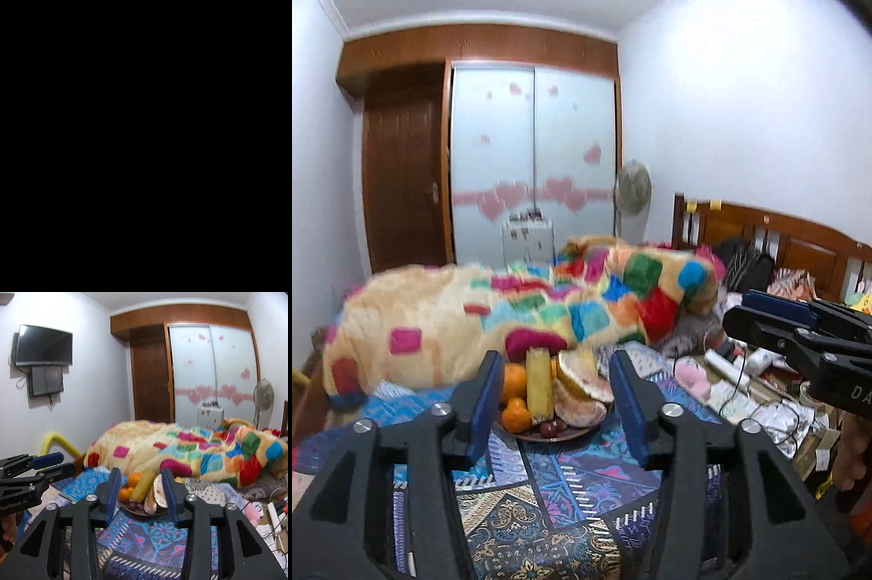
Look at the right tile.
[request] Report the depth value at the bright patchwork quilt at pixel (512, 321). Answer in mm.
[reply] 649
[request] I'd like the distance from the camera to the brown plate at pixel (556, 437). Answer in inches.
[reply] 12.3
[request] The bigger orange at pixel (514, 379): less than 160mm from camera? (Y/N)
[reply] N
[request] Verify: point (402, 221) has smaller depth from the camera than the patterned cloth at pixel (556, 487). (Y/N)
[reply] N
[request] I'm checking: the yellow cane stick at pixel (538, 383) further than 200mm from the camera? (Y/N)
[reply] Y
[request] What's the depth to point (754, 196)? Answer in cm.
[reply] 122.2
